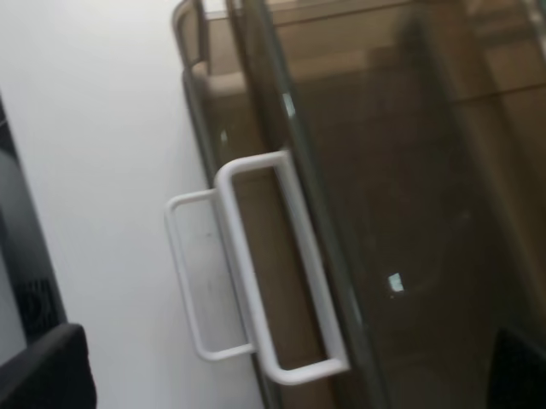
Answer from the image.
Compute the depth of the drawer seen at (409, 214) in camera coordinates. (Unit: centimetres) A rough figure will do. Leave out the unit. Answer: 39
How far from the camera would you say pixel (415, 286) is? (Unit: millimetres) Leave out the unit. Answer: 381
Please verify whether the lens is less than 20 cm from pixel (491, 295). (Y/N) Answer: N
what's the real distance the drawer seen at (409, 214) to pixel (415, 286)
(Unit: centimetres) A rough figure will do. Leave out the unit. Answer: 5
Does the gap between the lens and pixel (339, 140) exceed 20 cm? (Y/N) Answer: Y
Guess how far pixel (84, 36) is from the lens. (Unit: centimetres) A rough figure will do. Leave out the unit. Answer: 38
